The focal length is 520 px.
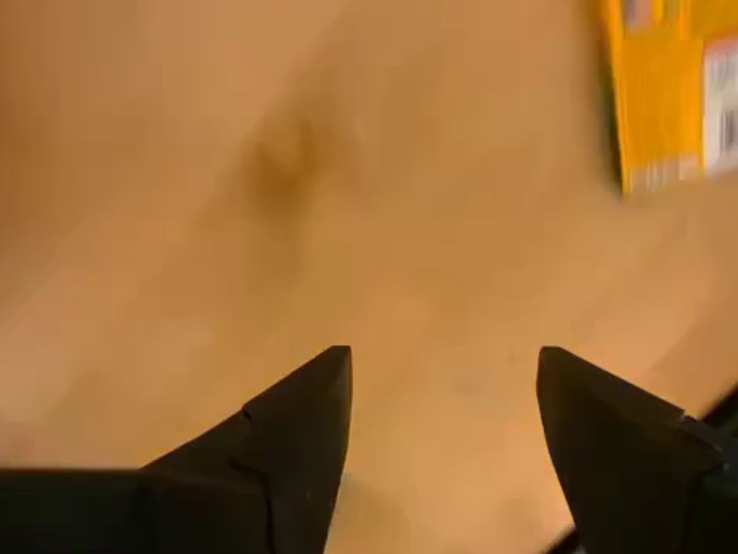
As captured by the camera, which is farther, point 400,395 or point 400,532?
point 400,532

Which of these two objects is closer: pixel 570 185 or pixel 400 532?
pixel 570 185

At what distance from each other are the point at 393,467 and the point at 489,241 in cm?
11.1

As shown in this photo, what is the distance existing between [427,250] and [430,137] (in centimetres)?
4.1

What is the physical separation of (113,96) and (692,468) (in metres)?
0.17

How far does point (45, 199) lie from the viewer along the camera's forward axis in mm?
172

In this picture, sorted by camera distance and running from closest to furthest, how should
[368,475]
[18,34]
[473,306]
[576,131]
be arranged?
[18,34] < [576,131] < [473,306] < [368,475]

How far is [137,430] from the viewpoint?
20.9 cm

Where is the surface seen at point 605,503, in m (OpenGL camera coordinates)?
(0.036, -0.035, -0.076)

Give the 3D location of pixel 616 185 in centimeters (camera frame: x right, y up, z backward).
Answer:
(9.2, 3.4, -18.6)

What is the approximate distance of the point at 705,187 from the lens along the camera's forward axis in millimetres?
190

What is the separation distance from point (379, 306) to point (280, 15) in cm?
10.4

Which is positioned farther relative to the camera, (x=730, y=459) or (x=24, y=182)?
(x=24, y=182)

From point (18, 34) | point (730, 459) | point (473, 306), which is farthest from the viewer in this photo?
point (473, 306)

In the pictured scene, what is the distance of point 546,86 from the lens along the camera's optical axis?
0.560ft

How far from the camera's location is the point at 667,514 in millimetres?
61

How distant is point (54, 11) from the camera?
0.15 m

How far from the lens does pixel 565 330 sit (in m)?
0.21

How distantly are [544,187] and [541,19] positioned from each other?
0.06 metres

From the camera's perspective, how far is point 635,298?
20.6cm

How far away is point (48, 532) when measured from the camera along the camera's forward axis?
0.04 m

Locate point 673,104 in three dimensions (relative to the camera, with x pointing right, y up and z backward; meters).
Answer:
(0.102, 0.058, -0.165)

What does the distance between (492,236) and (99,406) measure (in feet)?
0.54
